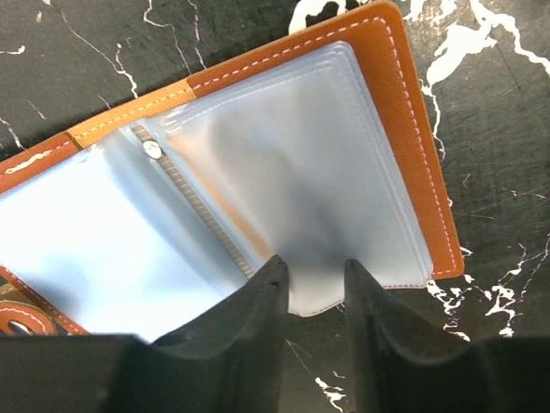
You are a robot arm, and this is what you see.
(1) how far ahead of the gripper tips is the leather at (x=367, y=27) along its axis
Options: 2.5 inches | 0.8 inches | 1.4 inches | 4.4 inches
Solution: 0.8 inches
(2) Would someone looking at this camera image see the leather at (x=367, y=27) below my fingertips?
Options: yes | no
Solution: no
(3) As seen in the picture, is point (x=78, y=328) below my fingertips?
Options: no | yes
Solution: yes
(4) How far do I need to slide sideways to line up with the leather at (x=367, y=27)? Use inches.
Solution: 0.6 inches right.
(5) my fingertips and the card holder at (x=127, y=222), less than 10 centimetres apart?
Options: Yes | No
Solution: Yes
